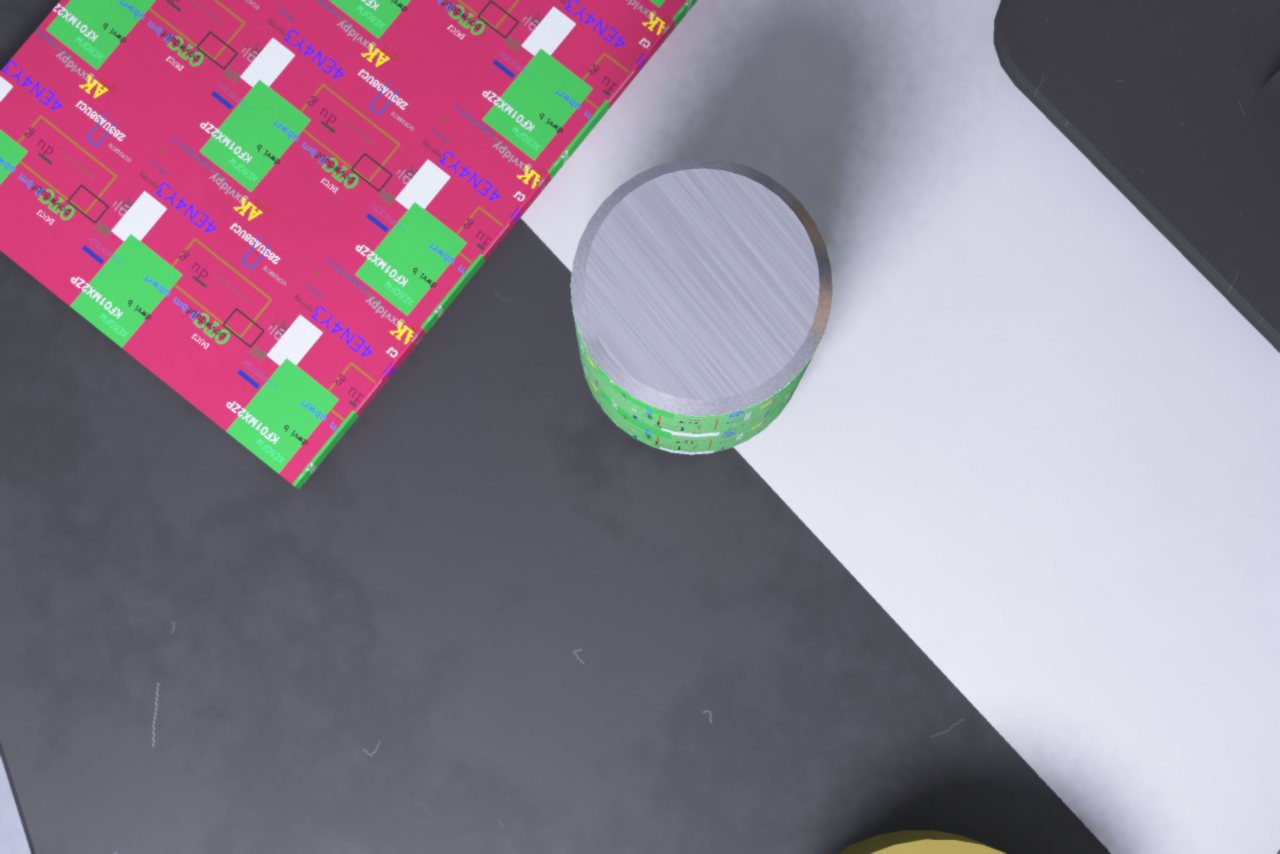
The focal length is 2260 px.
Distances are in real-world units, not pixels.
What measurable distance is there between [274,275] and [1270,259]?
32.5 centimetres

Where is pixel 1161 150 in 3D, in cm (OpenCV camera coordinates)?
(17.1, -9.1, 74.1)

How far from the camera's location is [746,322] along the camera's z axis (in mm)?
633

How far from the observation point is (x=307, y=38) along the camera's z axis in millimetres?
744

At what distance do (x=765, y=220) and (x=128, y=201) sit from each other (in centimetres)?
22.7

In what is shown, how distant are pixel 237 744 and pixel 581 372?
164 millimetres

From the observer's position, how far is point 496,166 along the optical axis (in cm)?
73.9

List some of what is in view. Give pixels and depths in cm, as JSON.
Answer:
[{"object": "can", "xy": [699, 303], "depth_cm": 63.4}]

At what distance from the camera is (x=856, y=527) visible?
29.00 inches

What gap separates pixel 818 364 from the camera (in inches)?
29.25

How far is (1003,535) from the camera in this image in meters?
0.736

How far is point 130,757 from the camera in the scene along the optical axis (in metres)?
0.729

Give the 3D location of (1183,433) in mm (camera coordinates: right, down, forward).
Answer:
(178, 2, 740)

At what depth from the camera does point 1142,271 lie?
74.7 cm

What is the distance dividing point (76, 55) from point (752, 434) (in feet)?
0.836
